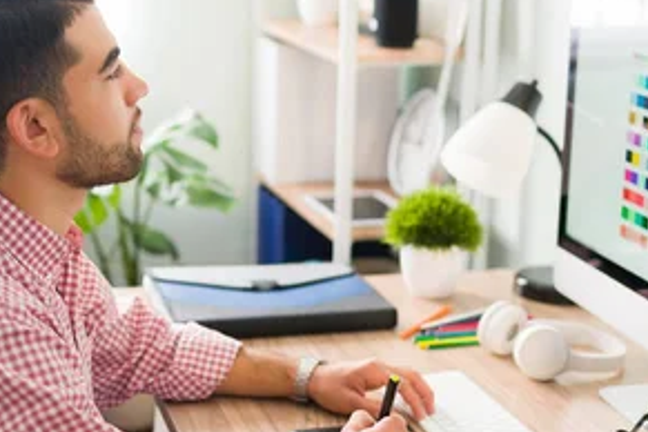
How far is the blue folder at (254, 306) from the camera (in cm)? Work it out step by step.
Edge pixels: (156, 304), (385, 298)
Physical span across the view ≈ 33.7 cm
Span in pixels = √((385 − 156)² + (304 − 298)²) = 229 px
Focal length ≈ 1280 px
Depth = focal length × physical span / span in pixels = 1280 × 33.7 / 229 = 188.4 cm
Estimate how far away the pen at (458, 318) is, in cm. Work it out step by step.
Edge pixels: (430, 325), (484, 313)
Physical span across the view ≈ 8.1 cm
Span in pixels = √((484 − 430)² + (325 − 313)²) = 55 px
Depth = focal length × physical span / span in pixels = 1280 × 8.1 / 55 = 188.5 cm
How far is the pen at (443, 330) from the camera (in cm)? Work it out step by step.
Edge pixels: (416, 334), (476, 330)
Physical span across the view ≈ 8.7 cm
Span in pixels = √((476 − 416)² + (334 − 330)²) = 60 px
Depth = focal length × physical span / span in pixels = 1280 × 8.7 / 60 = 185.6 cm
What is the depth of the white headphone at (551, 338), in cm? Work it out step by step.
Edge pixels: (477, 328), (621, 370)
Physical span across the view ≈ 20.0 cm
Span in pixels = √((621 − 477)² + (370 − 328)²) = 150 px
Depth = focal length × physical span / span in pixels = 1280 × 20.0 / 150 = 170.7 cm
